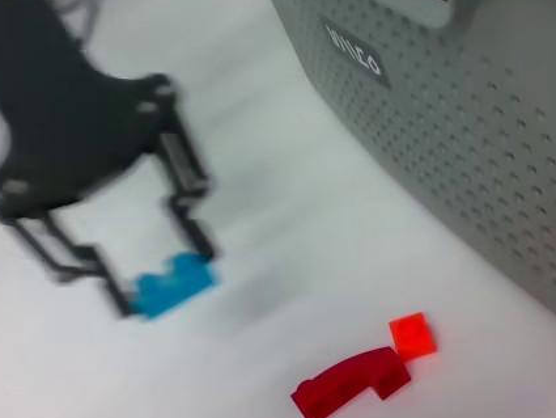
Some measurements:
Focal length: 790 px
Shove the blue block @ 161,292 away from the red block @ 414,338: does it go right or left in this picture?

left

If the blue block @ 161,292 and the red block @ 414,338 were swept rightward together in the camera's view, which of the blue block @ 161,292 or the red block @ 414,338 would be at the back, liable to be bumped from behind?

the blue block

